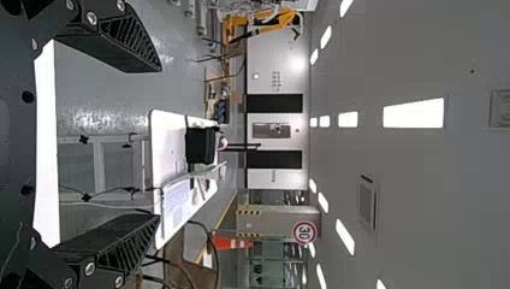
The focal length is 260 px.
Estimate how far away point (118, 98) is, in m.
2.039
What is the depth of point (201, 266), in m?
2.219
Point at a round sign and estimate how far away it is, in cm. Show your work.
Pixel: (304, 228)
Edges: (294, 233), (316, 233)
Apparent span = 316 - 294 = 22 px
Physical span ≈ 42.2 cm
Depth = focal length × physical span / apparent span = 260 × 42.2 / 22 = 498.7 cm
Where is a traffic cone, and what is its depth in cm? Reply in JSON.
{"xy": [225, 243], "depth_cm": 473.1}
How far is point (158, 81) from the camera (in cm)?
273.0
